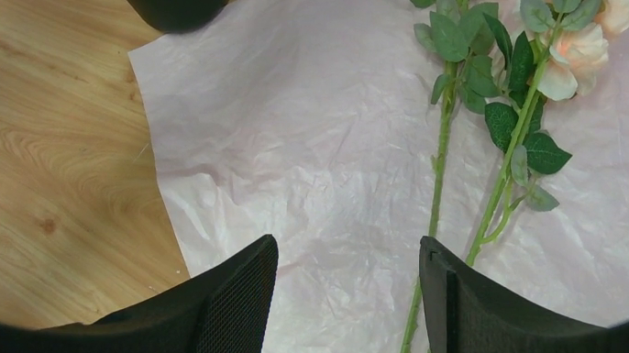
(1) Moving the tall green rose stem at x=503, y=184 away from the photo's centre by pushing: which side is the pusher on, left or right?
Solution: left
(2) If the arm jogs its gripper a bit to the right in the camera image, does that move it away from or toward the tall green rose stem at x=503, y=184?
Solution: toward
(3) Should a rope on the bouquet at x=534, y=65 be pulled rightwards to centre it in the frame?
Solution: no
